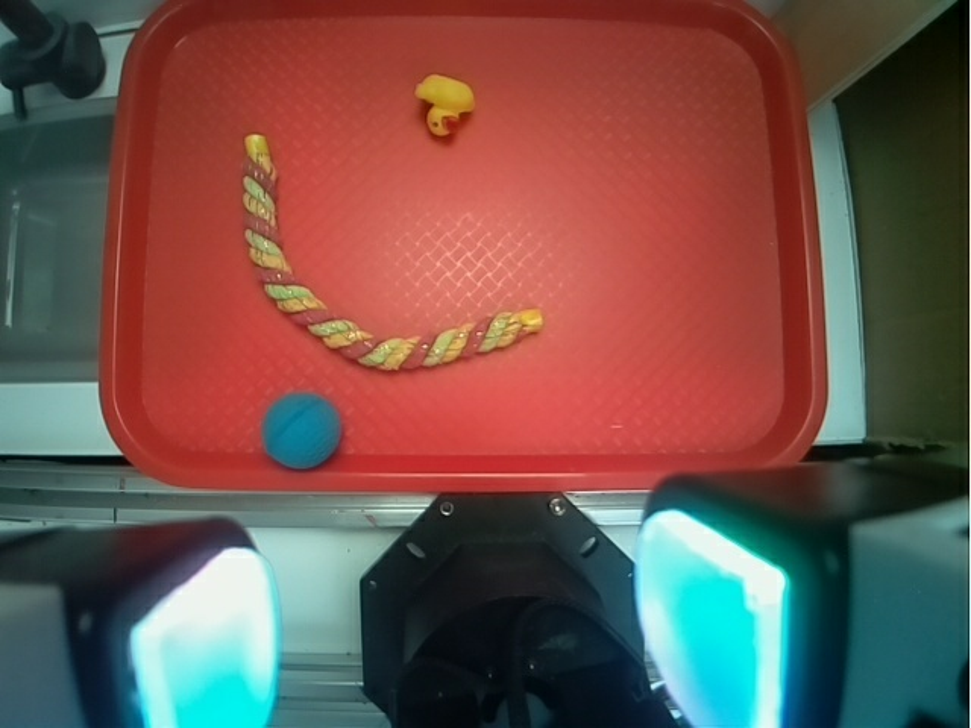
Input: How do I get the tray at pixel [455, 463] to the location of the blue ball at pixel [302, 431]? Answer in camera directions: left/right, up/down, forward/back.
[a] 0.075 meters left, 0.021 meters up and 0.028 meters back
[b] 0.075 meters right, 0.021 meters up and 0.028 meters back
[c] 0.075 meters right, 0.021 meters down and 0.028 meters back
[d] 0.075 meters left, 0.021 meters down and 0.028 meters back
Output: a
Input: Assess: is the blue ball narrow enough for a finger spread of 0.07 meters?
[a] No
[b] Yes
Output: b
